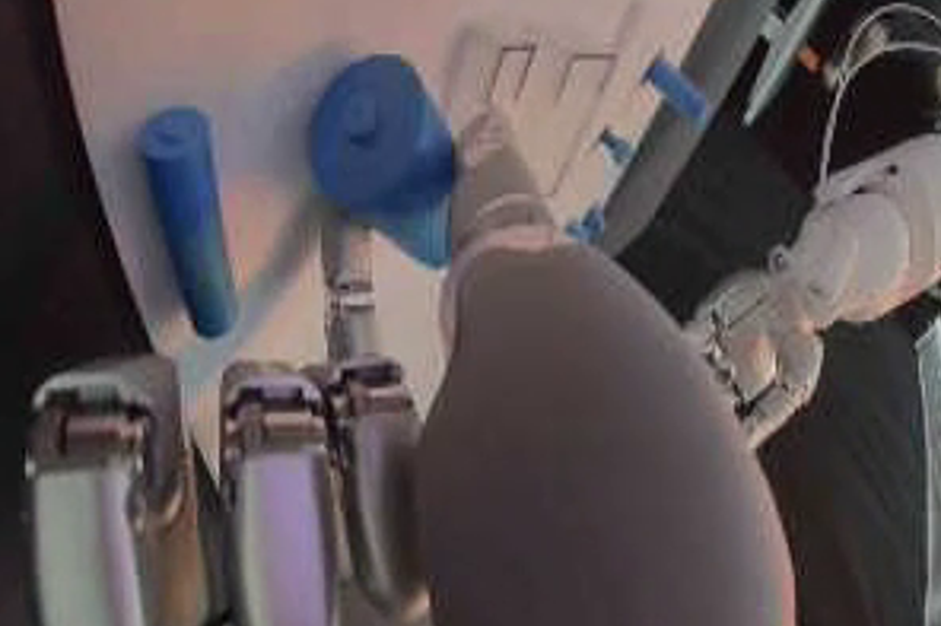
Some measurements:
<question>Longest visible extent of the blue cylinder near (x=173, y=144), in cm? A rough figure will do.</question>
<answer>5 centimeters</answer>
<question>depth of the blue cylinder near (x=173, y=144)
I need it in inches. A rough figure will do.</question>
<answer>3 inches</answer>
